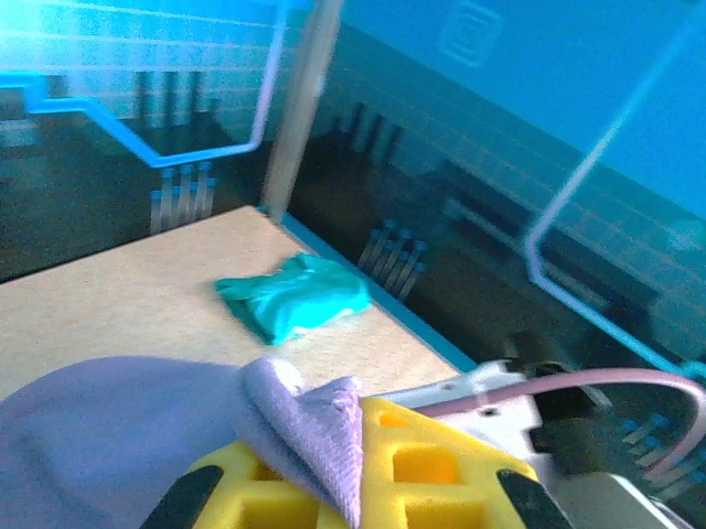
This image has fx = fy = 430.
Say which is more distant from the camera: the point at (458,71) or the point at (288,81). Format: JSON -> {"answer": "point at (288,81)"}
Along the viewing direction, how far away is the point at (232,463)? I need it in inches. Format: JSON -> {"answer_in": 2.5}
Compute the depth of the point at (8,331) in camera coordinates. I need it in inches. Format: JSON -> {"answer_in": 21.7}
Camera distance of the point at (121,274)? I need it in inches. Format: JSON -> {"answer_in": 26.8}
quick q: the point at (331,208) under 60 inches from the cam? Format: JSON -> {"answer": true}
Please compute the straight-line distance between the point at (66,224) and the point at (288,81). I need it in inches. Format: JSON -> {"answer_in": 17.6}
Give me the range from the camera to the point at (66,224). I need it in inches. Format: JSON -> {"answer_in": 24.7}
